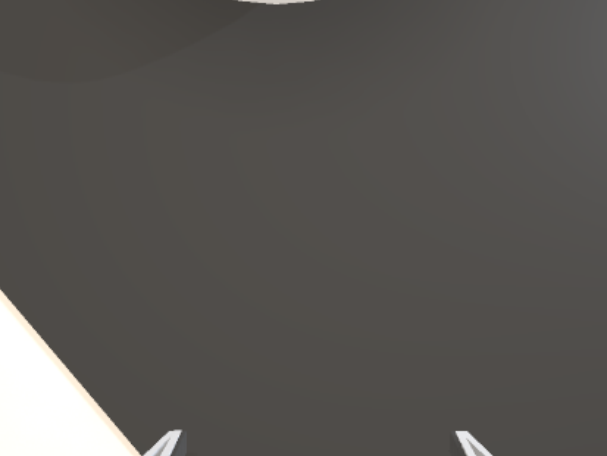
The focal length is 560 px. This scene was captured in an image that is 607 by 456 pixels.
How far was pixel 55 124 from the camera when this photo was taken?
17.1 centimetres

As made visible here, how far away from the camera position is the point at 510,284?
0.177 metres

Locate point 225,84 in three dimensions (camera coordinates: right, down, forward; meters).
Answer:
(-0.023, -0.043, 0.168)

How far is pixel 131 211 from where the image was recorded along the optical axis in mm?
175

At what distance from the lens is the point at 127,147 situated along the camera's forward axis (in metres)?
0.172

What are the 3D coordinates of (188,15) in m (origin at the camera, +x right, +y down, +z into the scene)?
(-0.033, -0.062, 0.165)

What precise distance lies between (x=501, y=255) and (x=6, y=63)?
0.161 m

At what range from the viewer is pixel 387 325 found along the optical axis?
0.589ft

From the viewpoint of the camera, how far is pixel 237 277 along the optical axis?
17.8cm

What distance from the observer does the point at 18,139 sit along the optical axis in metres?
0.172

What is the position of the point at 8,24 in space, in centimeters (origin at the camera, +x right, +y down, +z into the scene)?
(-8.6, -5.9, 16.6)

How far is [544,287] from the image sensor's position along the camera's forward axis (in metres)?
0.177

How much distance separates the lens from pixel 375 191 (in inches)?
6.79
